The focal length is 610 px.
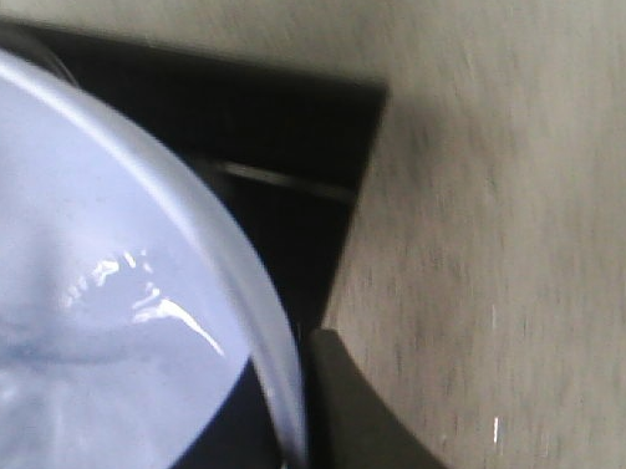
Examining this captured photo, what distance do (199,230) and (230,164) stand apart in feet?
0.974

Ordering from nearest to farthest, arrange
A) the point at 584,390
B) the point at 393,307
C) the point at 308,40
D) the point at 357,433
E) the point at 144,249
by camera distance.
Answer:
the point at 357,433 < the point at 144,249 < the point at 584,390 < the point at 393,307 < the point at 308,40

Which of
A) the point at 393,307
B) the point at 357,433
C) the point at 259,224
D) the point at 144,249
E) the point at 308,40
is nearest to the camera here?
the point at 357,433

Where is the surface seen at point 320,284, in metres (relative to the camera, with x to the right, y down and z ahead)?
(0.004, 0.029, 0.362)

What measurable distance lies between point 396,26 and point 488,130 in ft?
0.311

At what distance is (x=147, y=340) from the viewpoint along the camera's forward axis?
14.9cm

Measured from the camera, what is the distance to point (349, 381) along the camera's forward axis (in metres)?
0.094

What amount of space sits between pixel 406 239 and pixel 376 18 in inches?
6.05

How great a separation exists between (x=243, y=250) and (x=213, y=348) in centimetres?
3.1

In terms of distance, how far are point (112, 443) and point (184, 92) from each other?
12.23 inches

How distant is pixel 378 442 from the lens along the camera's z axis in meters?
0.078

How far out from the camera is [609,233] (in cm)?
33.6

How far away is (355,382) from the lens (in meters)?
0.094

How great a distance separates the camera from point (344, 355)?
0.333 feet

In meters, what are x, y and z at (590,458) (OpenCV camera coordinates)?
(0.137, 0.110, 0.310)

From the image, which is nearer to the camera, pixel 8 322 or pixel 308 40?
pixel 8 322

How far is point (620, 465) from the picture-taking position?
307mm

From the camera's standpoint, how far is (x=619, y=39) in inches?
14.22

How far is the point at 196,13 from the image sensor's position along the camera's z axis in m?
0.441

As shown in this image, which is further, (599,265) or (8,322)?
(599,265)

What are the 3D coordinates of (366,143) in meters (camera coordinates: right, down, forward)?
(0.033, -0.057, 0.377)

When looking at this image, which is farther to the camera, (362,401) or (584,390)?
(584,390)

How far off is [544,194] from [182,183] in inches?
11.26
